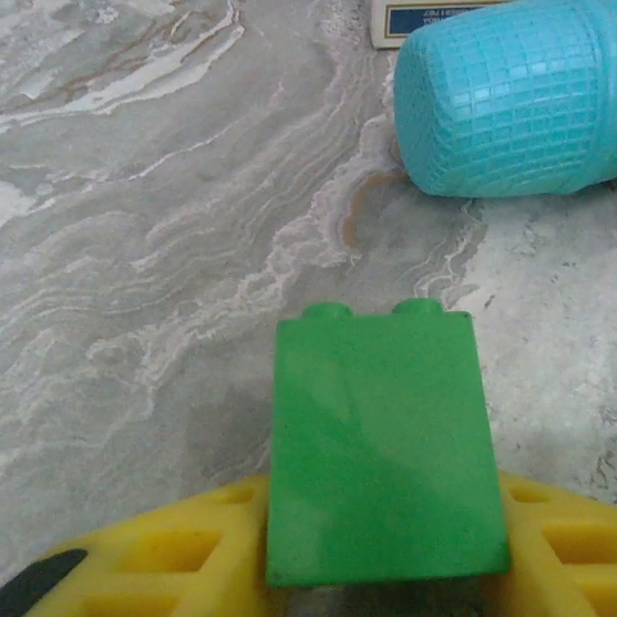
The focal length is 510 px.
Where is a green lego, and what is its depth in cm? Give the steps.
Pixel: (384, 489)
Edges: (376, 315), (389, 579)
Apparent span = sqrt((389 - 376)**2 + (579 - 315)**2) = 264 px
True span ~ 3.9 cm
Distance from the camera = focal length * true span / apparent span = 510 * 3.9 / 264 = 7.5 cm
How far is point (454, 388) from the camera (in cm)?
7.8
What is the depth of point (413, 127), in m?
0.116
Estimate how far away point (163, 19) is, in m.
0.170
